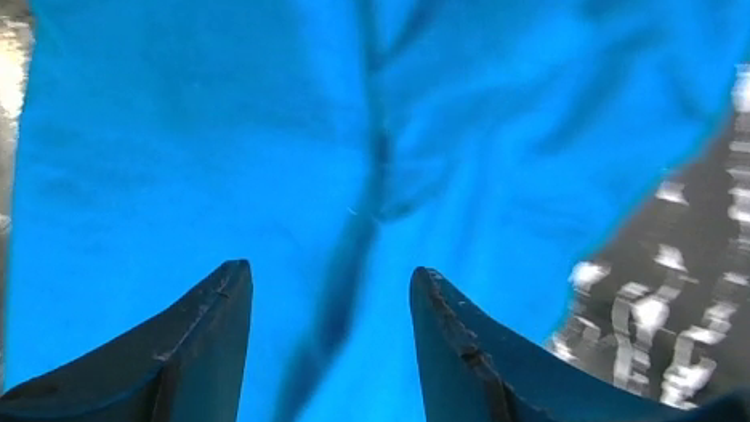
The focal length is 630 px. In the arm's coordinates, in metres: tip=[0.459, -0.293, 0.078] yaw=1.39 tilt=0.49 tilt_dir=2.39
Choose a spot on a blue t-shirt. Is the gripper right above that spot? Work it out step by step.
Blue t-shirt: at (353, 45)
Going straight down, the gripper lands at: (283, 179)
Error right in the picture ~ 0.021 m
Error up in the picture ~ 0.041 m
Picture right, in the arm's axes = (cos(yaw), sin(yaw)) = (cos(1.39), sin(1.39)) = (0.180, 0.984)
Picture up, in the arm's axes = (-sin(yaw), cos(yaw)) = (-0.984, 0.180)
Move = error right * picture right + error up * picture up = 0.021 * (0.180, 0.984) + 0.041 * (-0.984, 0.180) = (-0.037, 0.028) m
New position = tip + move = (0.459, -0.293) + (-0.037, 0.028) = (0.422, -0.265) m
Length of the move = sqrt((-0.037)**2 + 0.028**2) = 0.046 m
Lined up (within 0.02 m)? 0.046 >= 0.02, so no
